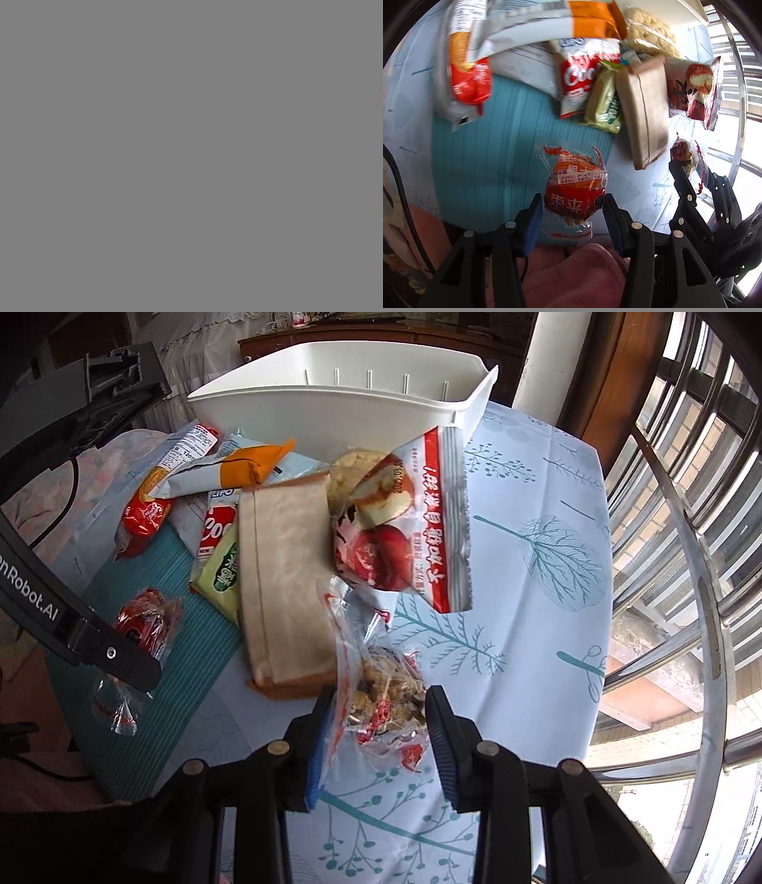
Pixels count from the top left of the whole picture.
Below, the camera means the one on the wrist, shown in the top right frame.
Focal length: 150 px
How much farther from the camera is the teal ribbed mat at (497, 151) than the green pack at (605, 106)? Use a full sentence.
The extra depth of the teal ribbed mat at (497, 151) over the green pack at (605, 106) is 0.9 in.
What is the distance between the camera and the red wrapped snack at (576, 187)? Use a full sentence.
The red wrapped snack at (576, 187) sits 3.7 in from the camera.
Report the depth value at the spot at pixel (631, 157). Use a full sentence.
By my estimate, the spot at pixel (631, 157) is 5.7 in from the camera.
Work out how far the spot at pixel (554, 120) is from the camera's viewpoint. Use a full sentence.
Along the camera's viewing axis, the spot at pixel (554, 120) is 4.8 in out.
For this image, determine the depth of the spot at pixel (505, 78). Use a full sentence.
The z-distance from the camera to the spot at pixel (505, 78) is 4.0 in.
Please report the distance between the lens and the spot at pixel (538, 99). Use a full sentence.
Measured from the camera, the spot at pixel (538, 99) is 4.5 in away.
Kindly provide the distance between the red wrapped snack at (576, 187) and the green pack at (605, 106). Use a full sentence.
The red wrapped snack at (576, 187) and the green pack at (605, 106) are 2.4 in apart.
